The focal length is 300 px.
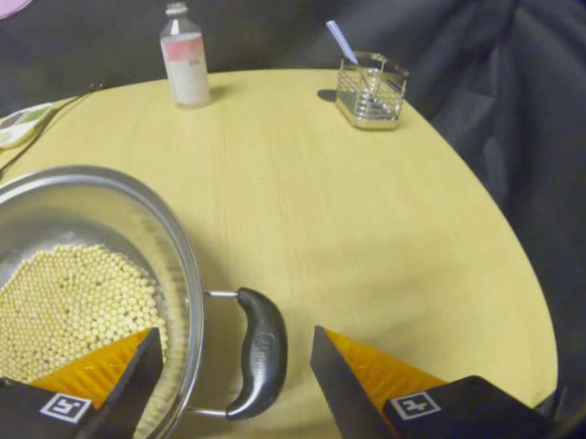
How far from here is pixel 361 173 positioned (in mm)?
317

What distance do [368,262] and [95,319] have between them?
0.738 feet

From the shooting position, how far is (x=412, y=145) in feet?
1.212

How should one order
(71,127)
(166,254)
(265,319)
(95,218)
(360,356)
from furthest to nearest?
(71,127) > (95,218) > (166,254) > (265,319) > (360,356)

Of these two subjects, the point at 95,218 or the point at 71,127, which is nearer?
the point at 95,218

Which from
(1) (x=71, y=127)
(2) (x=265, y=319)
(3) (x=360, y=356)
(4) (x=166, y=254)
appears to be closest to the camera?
(3) (x=360, y=356)

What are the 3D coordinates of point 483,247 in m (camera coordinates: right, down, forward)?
(0.203, 0.033, 0.261)

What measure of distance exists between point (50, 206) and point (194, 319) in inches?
7.16

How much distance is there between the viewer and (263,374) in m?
0.121

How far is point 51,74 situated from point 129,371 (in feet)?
2.220

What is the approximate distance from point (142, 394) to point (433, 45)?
2.534 ft

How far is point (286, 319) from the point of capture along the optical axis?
0.199m

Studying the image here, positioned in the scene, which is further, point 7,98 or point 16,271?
point 7,98

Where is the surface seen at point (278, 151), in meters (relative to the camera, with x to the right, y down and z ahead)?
(-0.015, -0.090, 0.332)

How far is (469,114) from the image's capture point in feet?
2.034

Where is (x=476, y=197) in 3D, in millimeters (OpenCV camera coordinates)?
(230, -29, 312)

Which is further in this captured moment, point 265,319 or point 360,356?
point 265,319

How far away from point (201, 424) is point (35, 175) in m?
0.253

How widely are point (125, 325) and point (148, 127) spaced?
30.8 cm

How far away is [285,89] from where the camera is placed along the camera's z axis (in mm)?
458

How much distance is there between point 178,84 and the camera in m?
0.359

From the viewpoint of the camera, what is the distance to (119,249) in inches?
8.39

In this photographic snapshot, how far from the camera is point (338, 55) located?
0.529 m
